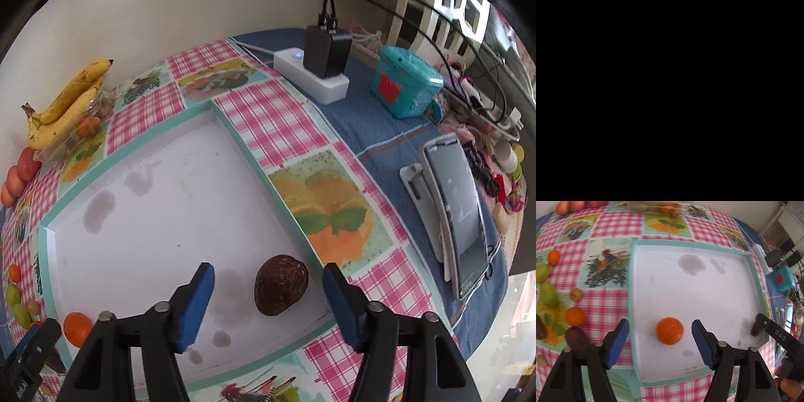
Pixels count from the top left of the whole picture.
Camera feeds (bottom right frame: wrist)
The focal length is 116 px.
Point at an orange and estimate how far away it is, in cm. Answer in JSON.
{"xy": [670, 331], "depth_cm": 14.0}
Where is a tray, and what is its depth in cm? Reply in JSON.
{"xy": [753, 268], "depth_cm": 22.0}
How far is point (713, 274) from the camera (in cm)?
21.8
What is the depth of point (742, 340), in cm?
17.7
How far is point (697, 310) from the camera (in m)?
0.186
